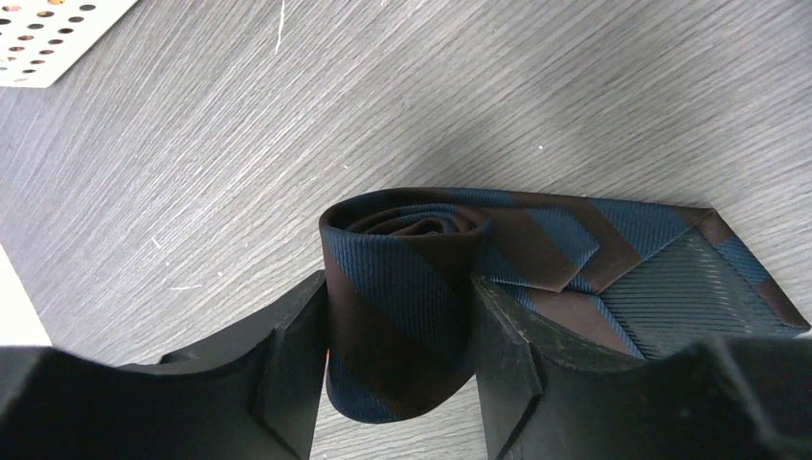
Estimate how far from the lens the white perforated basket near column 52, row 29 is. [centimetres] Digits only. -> 25.3
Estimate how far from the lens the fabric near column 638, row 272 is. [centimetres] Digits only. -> 15.7
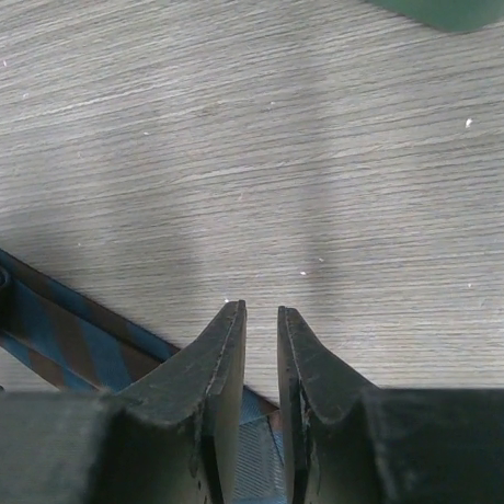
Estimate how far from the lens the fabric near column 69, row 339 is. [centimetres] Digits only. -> 27.5
